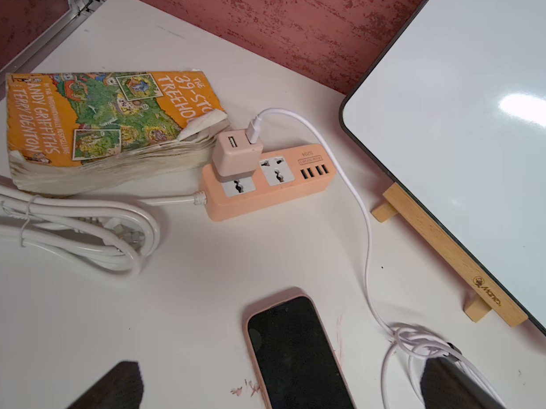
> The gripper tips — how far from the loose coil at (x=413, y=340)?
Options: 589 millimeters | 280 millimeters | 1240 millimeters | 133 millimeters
280 millimeters
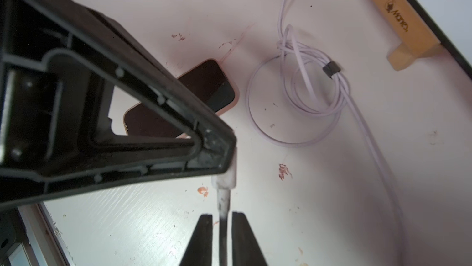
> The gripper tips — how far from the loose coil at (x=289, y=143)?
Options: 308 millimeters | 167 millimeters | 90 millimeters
167 millimeters
